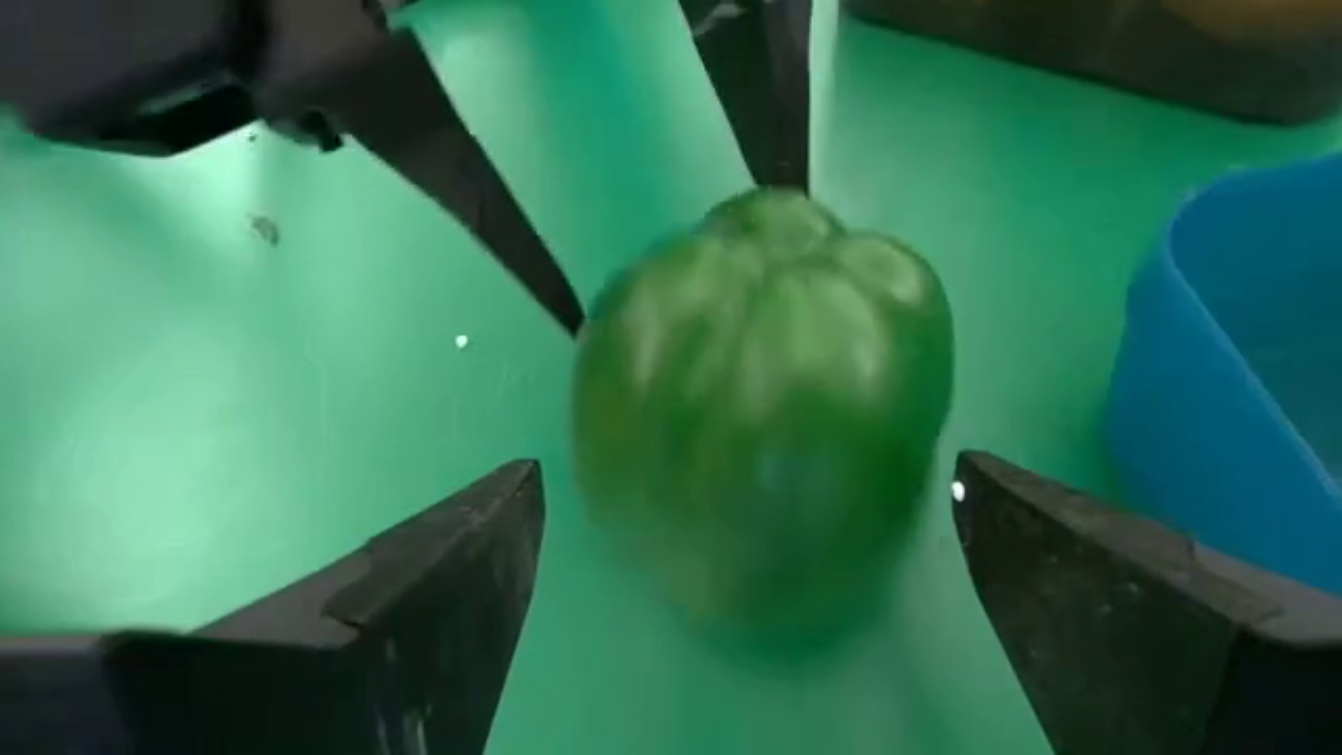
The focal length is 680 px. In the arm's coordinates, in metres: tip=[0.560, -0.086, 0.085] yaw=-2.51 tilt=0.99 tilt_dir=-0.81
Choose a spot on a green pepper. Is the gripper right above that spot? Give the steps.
Green pepper: pixel (762, 378)
Spot straight below the gripper: (746, 533)
Gap right in the picture ~ 0.006 m
Gap up in the picture ~ 0.019 m
Picture right, in the arm's axes = (cos(yaw), sin(yaw)) = (cos(-2.51), sin(-2.51)) = (-0.807, -0.590)
Picture up, in the arm's axes = (-sin(yaw), cos(yaw)) = (0.590, -0.807)
Move = gap right * picture right + gap up * picture up = 0.006 * (-0.807, -0.590) + 0.019 * (0.590, -0.807) = (0.006, -0.019) m
Target = tip + move = (0.560, -0.086) + (0.006, -0.019) = (0.566, -0.105) m
Distance to move = sqrt(0.006**2 + (-0.019)**2) = 0.01992 m
Lined up (within 0.02 m)? 0.01992 < 0.02, so yes
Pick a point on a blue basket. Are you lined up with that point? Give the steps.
Blue basket: pixel (1223, 422)
Spot straight below the gripper: (746, 533)
Gap right in the picture ~ 0.087 m
Gap up in the picture ~ 0.016 m
Picture right, in the arm's axes = (cos(yaw), sin(yaw)) = (cos(-2.51), sin(-2.51)) = (-0.807, -0.590)
Picture up, in the arm's axes = (-sin(yaw), cos(yaw)) = (0.590, -0.807)
Move = gap right * picture right + gap up * picture up = 0.087 * (-0.807, -0.590) + 0.016 * (0.590, -0.807) = (-0.061, -0.064) m
Target = tip + move = (0.560, -0.086) + (-0.061, -0.064) = (0.499, -0.150) m
Distance to move = sqrt((-0.061)**2 + (-0.064)**2) = 0.088 m
Lined up (within 0.02 m)? 0.088 >= 0.02, so no
